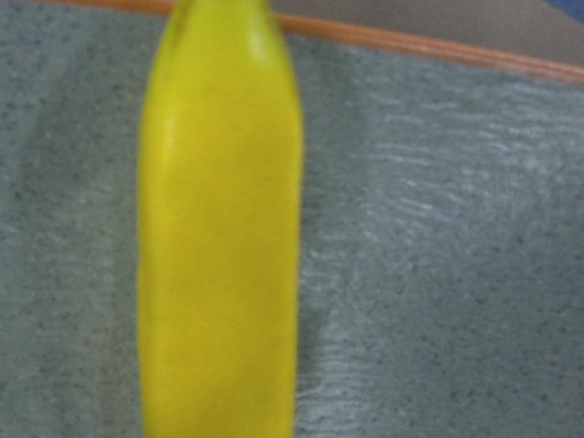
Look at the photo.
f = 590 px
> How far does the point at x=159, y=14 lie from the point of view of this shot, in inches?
About 4.9 in.
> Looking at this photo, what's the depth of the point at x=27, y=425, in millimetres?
About 135 mm.
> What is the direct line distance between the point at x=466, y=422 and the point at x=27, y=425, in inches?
About 4.7 in.
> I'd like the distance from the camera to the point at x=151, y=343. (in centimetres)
About 12.5 cm.
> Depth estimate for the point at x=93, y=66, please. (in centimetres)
About 12.5 cm.
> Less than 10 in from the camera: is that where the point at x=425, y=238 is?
Yes.
